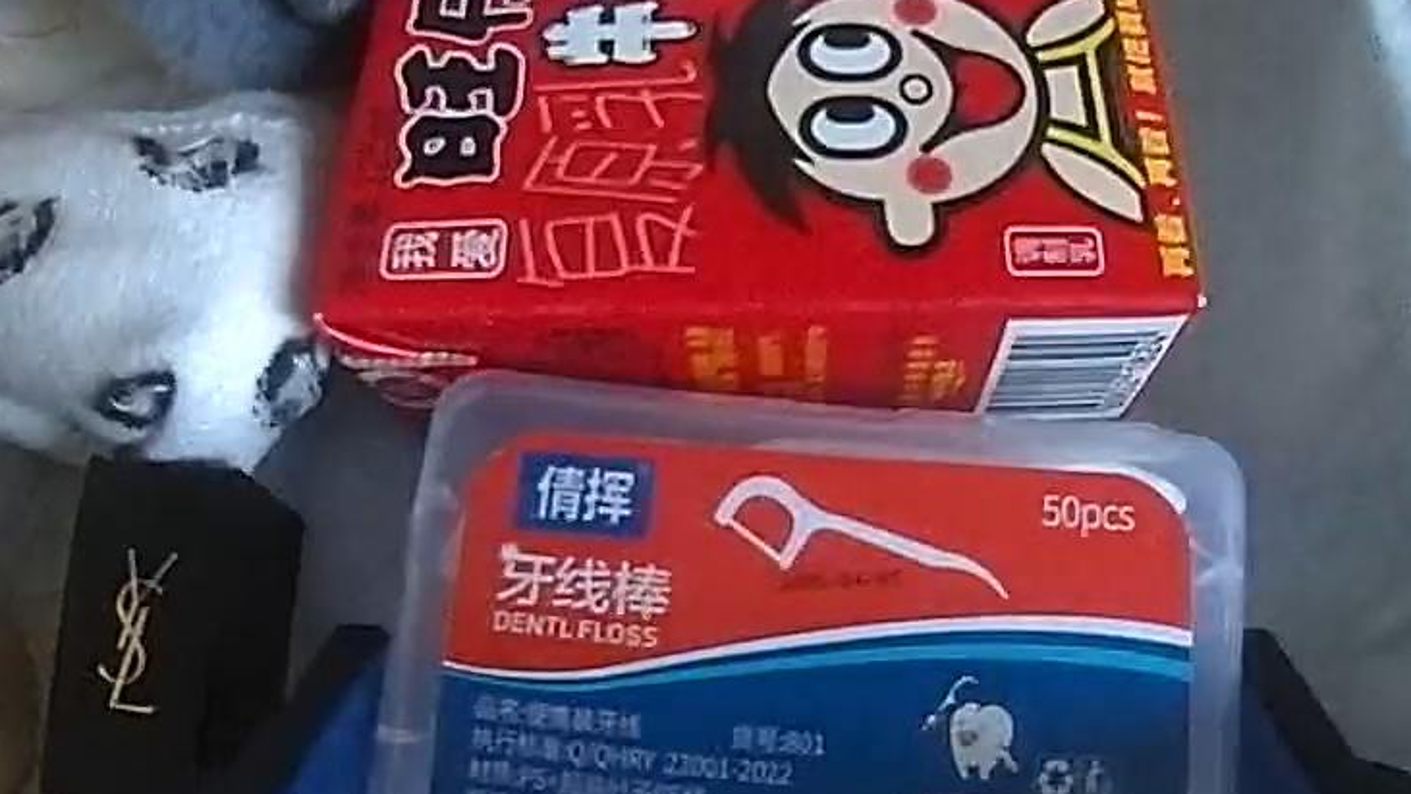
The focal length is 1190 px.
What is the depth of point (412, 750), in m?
0.099
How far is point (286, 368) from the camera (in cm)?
12.0
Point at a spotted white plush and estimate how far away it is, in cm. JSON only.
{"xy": [82, 273], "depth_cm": 11.4}
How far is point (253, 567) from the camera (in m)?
0.122
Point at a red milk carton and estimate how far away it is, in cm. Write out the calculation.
Pixel: (755, 151)
Opposite edges: (334, 146), (1185, 178)
Size in the image = √((1185 - 334)² + (178 - 146)²) = 852 px
Physical size ≈ 8.9 cm
Depth = focal length × physical size / size in the image = 1190 × 8.9 / 852 = 12.4 cm
